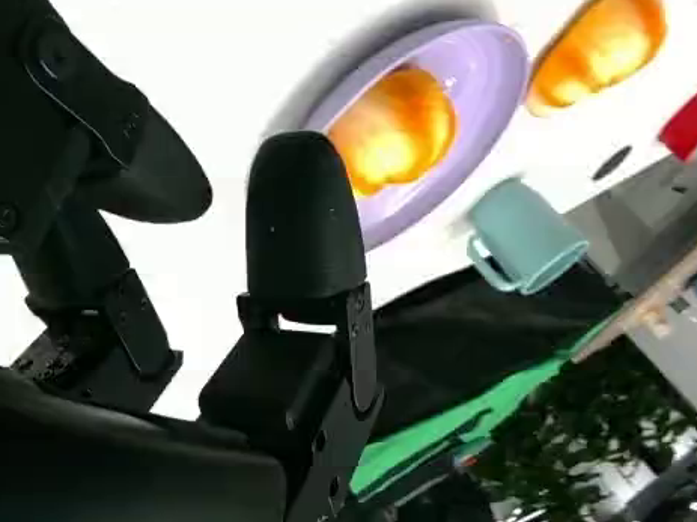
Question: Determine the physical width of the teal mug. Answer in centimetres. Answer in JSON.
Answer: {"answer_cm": 11.2}

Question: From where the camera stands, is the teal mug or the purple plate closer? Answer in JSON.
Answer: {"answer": "purple plate"}

